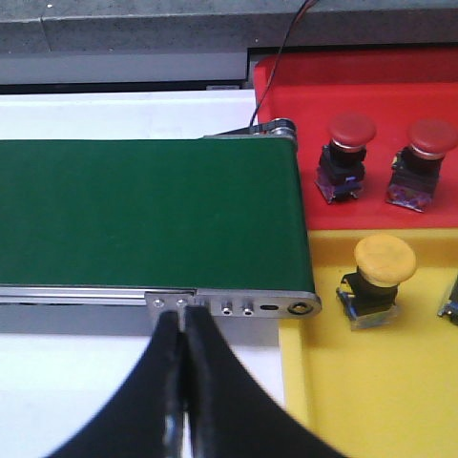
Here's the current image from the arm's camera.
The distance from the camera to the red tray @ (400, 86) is 535 mm.
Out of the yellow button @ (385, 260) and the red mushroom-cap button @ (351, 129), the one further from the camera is the red mushroom-cap button.
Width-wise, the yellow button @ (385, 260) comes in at 37 mm.
